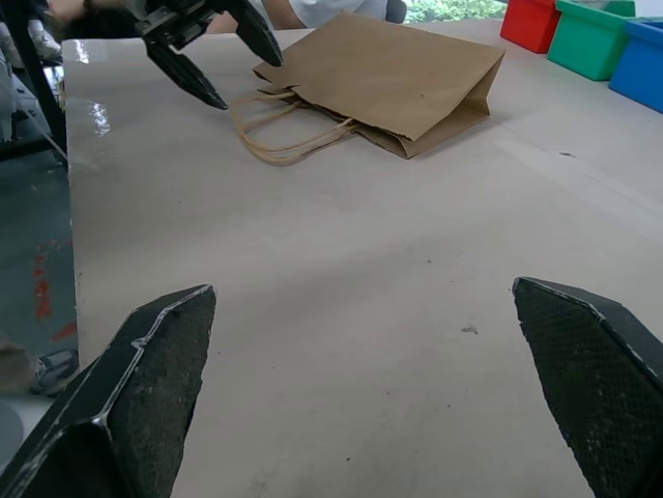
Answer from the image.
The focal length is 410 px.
Operator: what depth is the spot at pixel <588, 455> at
[A] 3.4 cm
[B] 7.2 cm
Robot: [B]
Operator: the camera and the spot at pixel <608, 63> less than 70 cm apart?
[A] Yes
[B] No
Robot: [A]
Operator: Which is the more distant of the spot at pixel <431, 144> and the spot at pixel <133, 181>?
[A] the spot at pixel <133, 181>
[B] the spot at pixel <431, 144>
Robot: [B]
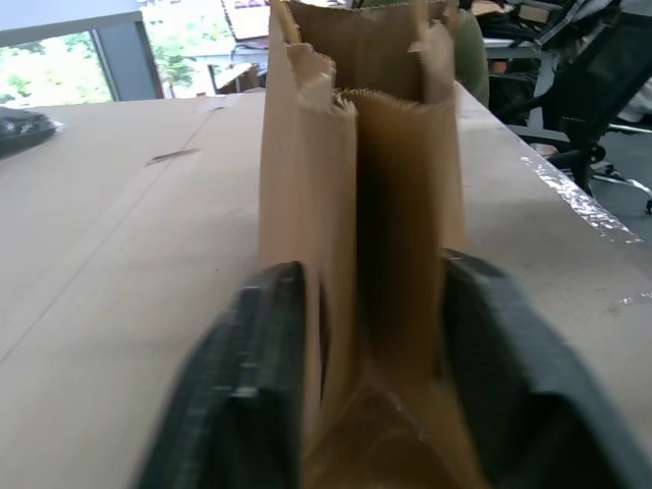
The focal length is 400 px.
Operator: what depth is the spot at pixel <144, 166> at
[A] 62.2 cm
[B] 41.6 cm
Robot: [B]
Operator: the camera and the spot at pixel <168, 295> less than 10 cm apart?
[A] Yes
[B] No
Robot: [B]
Operator: Which is the more distant of the spot at pixel <13, 168> and the spot at pixel <140, 207>?
[A] the spot at pixel <13, 168>
[B] the spot at pixel <140, 207>
Robot: [A]
